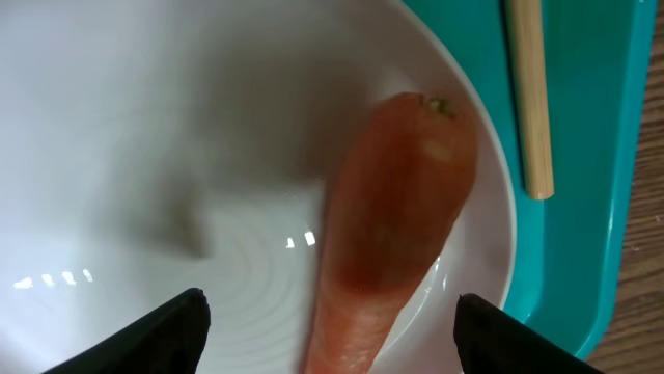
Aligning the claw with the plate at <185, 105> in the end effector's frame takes 0.039 metres to the left and 0.052 metres up.
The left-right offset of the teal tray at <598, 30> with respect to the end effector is 0.065 metres to the right.
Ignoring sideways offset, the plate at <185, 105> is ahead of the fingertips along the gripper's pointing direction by 0.019 metres.
